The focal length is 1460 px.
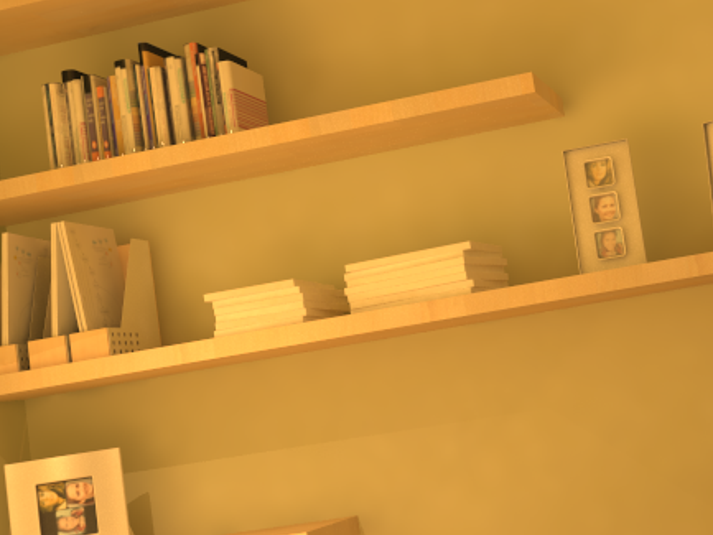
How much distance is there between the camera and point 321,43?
324 cm

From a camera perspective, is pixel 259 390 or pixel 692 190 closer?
pixel 692 190

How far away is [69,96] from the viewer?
3188 millimetres

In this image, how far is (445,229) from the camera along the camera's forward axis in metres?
3.12

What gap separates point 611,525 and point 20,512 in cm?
122

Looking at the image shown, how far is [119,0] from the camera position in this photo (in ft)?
10.5

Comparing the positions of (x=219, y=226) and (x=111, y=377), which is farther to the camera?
(x=219, y=226)

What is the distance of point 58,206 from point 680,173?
1.36m

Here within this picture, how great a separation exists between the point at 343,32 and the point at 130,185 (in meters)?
0.57

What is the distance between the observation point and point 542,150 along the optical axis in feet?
10.0

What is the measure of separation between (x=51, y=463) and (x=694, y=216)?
4.67 ft

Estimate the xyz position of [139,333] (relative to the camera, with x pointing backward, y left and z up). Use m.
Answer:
(-3.19, 0.46, -0.14)

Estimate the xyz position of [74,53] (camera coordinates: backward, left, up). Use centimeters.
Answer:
(-343, 64, 50)

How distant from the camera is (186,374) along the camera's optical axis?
329 centimetres

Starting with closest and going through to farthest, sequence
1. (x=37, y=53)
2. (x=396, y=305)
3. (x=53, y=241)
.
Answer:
1. (x=396, y=305)
2. (x=53, y=241)
3. (x=37, y=53)

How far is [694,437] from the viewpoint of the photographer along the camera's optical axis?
292 centimetres

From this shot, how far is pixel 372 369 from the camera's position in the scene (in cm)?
315

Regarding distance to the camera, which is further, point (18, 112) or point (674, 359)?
point (18, 112)

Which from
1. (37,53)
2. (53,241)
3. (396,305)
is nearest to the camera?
(396,305)

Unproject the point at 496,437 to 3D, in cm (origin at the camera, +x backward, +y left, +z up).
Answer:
(-306, -29, -35)

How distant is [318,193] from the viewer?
322cm

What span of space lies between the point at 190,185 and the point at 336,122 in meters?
0.50

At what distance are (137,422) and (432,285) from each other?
849mm
